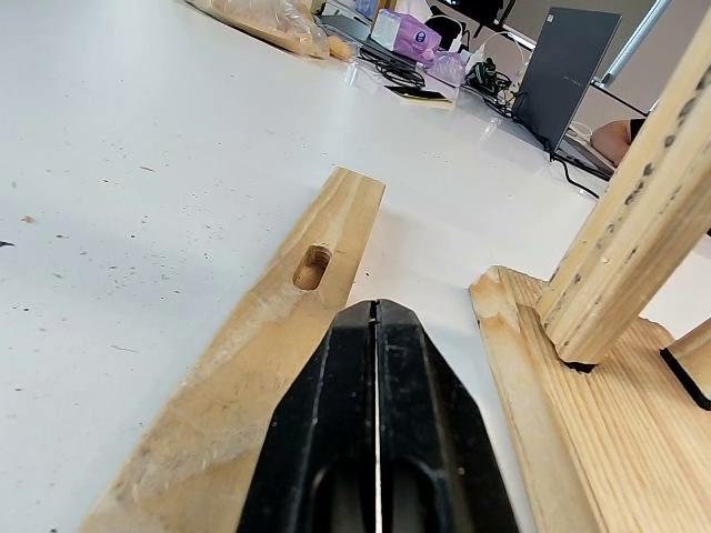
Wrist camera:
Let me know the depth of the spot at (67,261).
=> 4.9 inches
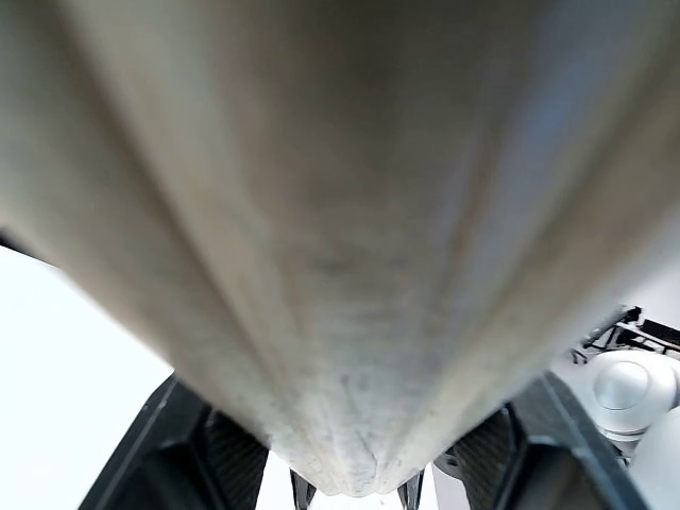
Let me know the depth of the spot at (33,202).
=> 1.6 inches
